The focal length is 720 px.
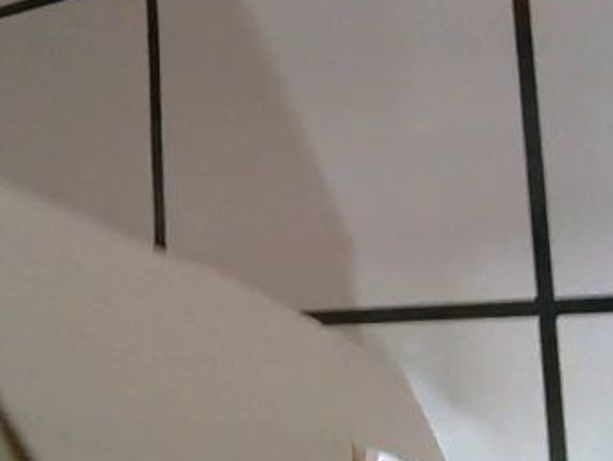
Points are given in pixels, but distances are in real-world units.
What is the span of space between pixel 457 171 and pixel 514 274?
2.7cm

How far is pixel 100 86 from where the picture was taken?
20.9 cm

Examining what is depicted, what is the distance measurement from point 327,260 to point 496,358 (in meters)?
0.046

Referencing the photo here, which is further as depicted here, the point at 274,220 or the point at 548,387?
the point at 274,220

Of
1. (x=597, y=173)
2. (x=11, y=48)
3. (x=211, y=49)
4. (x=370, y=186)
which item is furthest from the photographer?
(x=11, y=48)

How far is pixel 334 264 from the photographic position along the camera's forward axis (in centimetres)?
17.5

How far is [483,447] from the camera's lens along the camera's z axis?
0.157 meters

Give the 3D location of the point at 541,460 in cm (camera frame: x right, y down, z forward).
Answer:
(5.1, 5.0, 15.2)

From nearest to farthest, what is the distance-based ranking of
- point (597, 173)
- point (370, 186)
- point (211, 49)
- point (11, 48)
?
1. point (597, 173)
2. point (370, 186)
3. point (211, 49)
4. point (11, 48)

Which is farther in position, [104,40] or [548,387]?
[104,40]

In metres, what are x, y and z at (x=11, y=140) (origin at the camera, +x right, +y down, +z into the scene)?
(-0.090, -0.028, 0.222)

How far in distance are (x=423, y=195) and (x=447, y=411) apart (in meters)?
0.050

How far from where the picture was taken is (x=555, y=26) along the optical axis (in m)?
0.158

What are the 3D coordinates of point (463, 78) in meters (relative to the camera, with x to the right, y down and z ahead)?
(0.036, -0.035, 0.165)

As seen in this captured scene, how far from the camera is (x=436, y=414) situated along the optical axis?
0.532 feet

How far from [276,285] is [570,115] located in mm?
80

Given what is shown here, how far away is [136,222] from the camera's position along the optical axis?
0.657 feet

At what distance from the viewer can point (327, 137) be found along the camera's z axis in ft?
0.585

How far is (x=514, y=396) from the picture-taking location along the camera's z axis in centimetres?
15.5

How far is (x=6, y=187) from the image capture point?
216mm

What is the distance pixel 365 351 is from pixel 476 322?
2.7 cm
